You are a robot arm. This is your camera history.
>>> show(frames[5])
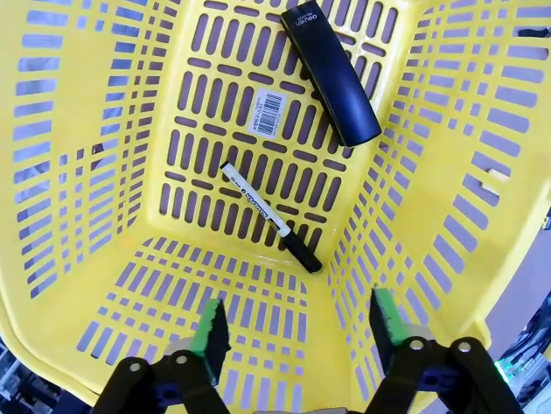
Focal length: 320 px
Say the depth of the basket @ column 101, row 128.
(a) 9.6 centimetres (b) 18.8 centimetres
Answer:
b
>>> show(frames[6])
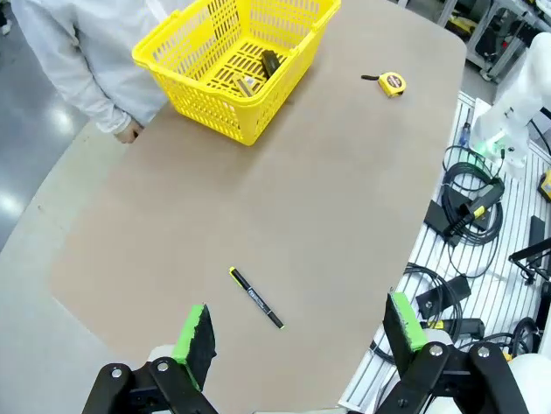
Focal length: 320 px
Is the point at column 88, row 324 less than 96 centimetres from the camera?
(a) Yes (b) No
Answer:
a
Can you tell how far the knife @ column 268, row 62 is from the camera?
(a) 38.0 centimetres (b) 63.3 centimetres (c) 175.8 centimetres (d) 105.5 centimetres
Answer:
b
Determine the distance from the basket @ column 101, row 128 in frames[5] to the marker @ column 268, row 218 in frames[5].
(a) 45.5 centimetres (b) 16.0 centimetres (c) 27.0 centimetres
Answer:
b
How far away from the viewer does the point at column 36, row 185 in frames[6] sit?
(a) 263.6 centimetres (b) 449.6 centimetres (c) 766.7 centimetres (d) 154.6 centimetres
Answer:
d
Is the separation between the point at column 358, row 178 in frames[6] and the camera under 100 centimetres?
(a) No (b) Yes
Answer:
b
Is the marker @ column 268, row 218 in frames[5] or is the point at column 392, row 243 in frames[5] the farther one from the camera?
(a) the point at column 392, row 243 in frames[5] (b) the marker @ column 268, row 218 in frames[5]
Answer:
b
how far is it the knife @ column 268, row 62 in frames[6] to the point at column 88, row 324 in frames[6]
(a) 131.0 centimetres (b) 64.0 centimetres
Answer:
b
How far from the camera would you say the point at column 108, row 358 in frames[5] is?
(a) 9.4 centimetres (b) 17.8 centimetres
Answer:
b
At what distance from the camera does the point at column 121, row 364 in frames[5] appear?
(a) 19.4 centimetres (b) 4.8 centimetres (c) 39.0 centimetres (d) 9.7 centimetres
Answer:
d
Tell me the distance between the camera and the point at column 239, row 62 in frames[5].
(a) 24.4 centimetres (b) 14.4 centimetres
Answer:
a
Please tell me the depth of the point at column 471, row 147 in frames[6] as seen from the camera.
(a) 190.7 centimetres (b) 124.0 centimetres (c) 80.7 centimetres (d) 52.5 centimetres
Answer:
c
